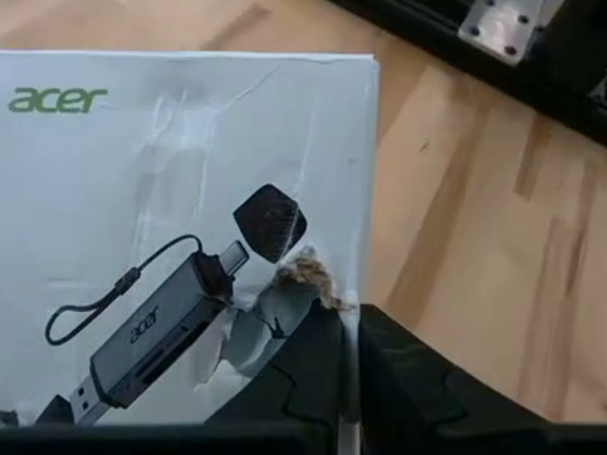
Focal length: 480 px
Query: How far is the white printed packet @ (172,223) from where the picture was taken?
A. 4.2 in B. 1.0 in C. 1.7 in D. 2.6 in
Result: A
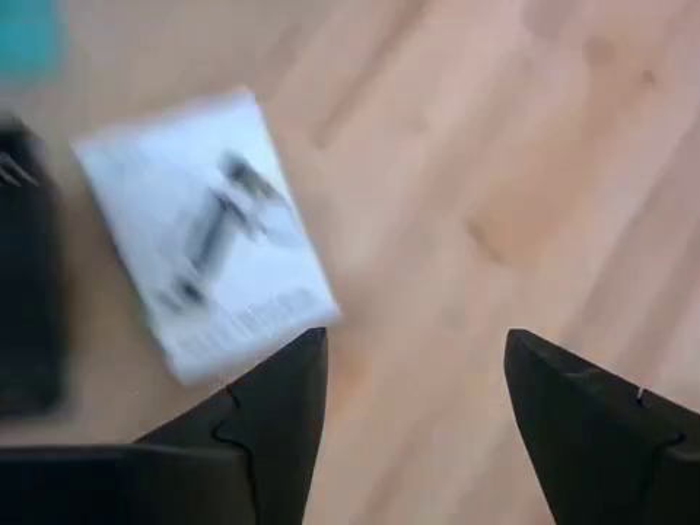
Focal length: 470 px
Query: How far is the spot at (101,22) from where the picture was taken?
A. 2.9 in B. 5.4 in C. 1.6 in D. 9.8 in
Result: D
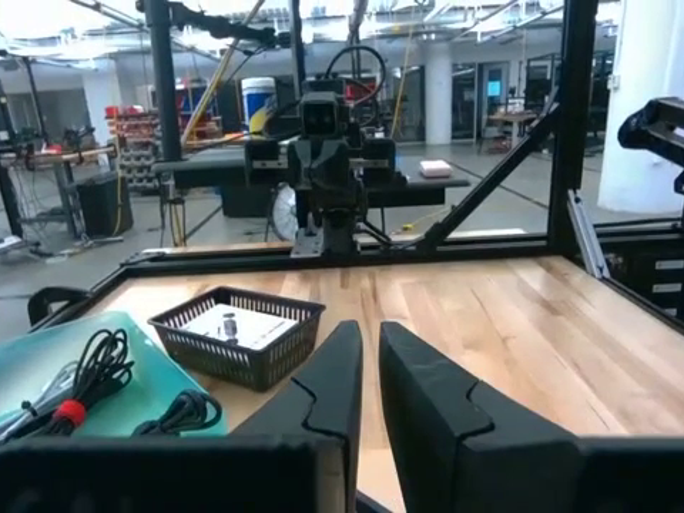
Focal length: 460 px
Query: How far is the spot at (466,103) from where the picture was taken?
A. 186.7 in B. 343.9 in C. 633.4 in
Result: A
